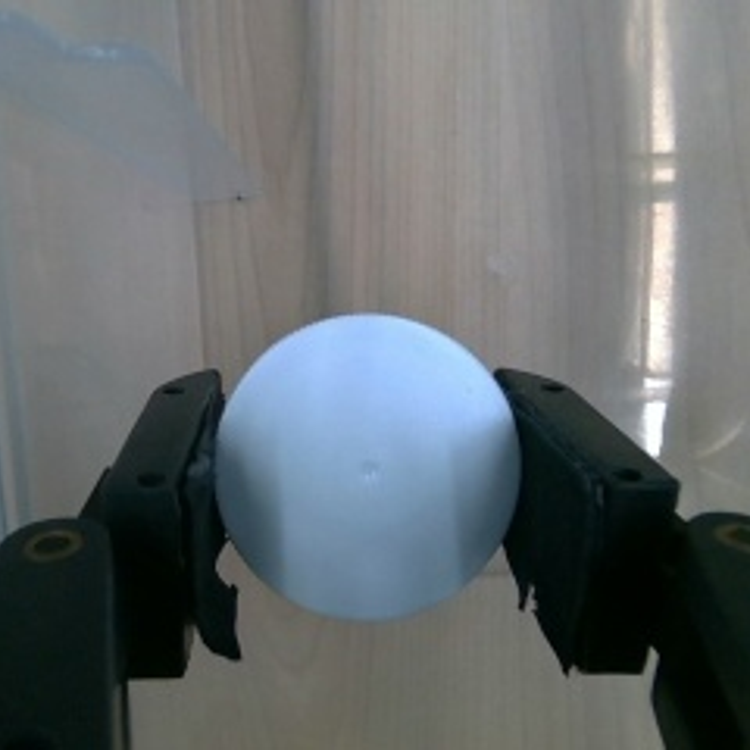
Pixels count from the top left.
The box and the bottle: which of them is farther from the lens?
Answer: the box
With the gripper opened to 50 millimeters, will the bottle fit between the fingers?
Answer: yes
